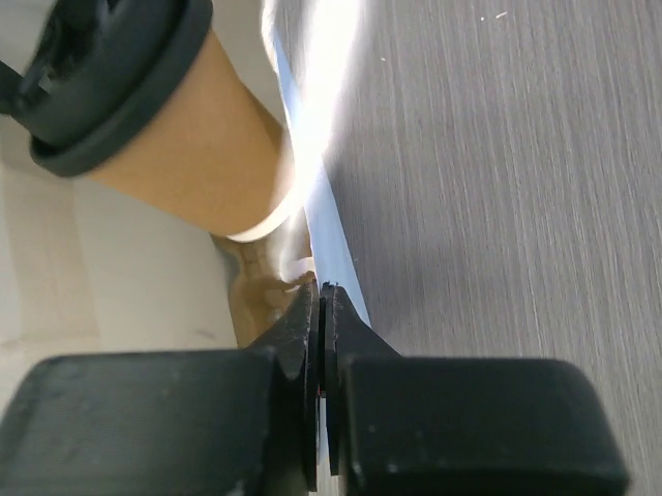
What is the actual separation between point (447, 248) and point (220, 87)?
282 millimetres

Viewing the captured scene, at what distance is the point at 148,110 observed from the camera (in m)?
0.12

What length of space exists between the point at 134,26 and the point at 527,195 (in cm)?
34.4

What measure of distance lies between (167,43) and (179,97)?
16 millimetres

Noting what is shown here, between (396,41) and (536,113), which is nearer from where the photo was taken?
(536,113)

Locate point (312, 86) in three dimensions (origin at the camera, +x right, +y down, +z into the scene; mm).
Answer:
(-20, -167, 417)

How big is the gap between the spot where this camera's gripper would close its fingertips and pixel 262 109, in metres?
0.09

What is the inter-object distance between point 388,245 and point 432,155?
0.316 ft

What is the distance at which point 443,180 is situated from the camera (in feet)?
1.26

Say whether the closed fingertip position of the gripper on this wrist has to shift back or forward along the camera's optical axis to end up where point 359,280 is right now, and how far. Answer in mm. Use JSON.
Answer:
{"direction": "forward", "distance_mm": 239}

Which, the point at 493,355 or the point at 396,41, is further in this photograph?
the point at 396,41

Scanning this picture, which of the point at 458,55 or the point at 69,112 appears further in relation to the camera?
the point at 458,55

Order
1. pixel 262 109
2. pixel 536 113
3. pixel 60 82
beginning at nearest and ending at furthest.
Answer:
pixel 60 82
pixel 262 109
pixel 536 113

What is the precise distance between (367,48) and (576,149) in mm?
223

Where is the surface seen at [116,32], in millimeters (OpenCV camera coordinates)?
(-63, -63, 118)

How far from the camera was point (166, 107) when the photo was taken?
0.13 m

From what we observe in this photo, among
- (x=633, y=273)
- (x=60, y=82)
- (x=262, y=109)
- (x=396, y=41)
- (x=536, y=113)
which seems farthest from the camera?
(x=396, y=41)

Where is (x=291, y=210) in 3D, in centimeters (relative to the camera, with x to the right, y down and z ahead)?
(-2.0, -1.8, 19.9)

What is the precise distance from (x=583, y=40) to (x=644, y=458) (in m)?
0.37

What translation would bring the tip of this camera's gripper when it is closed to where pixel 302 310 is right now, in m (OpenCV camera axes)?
(-0.006, 0.000, -0.035)

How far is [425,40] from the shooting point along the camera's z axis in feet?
1.31

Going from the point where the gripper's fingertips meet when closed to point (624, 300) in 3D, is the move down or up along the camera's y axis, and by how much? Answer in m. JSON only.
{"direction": "down", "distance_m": 0.027}

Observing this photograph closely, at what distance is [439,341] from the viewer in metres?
0.37

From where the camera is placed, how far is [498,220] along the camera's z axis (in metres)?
0.37

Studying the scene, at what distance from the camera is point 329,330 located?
10.0 cm

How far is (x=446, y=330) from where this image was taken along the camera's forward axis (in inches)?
14.58

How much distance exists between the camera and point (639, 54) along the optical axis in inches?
14.25
